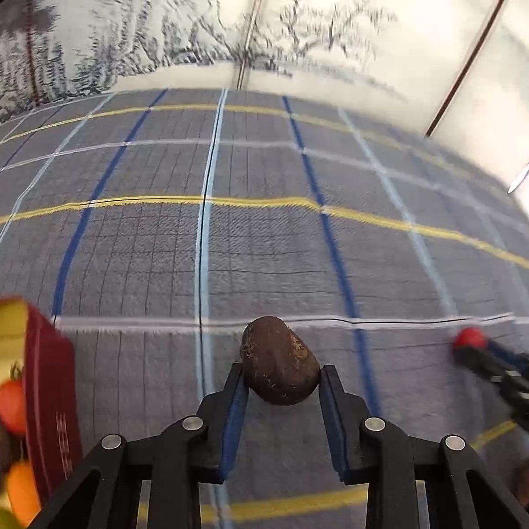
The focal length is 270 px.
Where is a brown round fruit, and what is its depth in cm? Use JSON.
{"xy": [280, 367], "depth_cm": 10.2}
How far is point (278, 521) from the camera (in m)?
0.109
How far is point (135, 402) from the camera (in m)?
0.124
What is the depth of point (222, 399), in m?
0.087
